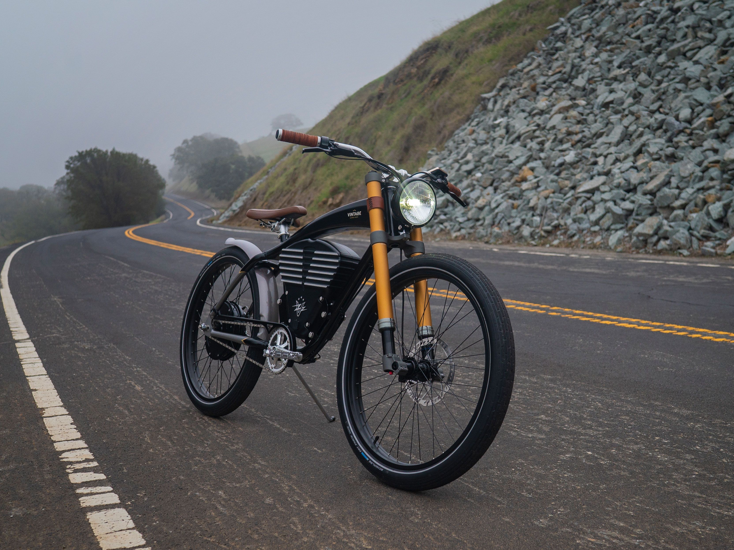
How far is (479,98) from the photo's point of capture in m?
23.3

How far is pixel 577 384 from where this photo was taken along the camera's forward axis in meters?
4.21

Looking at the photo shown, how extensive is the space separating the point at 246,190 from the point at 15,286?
36.0 meters

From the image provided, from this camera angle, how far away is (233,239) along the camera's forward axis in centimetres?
420

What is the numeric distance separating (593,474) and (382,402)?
135cm

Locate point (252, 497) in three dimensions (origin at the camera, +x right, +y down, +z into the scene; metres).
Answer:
(-0.53, 1.03, 2.74)

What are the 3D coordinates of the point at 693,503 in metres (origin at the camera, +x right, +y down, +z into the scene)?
(1.41, 0.99, 2.52)

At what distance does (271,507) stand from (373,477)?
1.81ft

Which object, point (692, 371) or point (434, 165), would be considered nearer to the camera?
point (692, 371)

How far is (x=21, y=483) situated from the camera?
295 cm

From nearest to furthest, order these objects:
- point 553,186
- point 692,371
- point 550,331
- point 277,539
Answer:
point 277,539, point 692,371, point 550,331, point 553,186

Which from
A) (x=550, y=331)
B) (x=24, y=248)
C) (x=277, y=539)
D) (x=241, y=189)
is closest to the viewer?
(x=277, y=539)

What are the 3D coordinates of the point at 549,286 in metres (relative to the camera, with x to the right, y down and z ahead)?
(2.59, 0.17, 8.31)

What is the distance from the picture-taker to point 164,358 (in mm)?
5386

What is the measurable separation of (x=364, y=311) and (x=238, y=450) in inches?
43.6

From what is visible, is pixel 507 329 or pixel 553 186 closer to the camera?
pixel 507 329

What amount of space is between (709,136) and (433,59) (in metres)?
20.0

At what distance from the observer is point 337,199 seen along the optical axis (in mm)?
26928

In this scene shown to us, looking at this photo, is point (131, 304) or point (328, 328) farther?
point (131, 304)

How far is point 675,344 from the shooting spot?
5.18 metres

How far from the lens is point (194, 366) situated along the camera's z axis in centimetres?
425

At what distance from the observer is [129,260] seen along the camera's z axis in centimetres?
1432

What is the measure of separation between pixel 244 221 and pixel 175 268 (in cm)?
2259
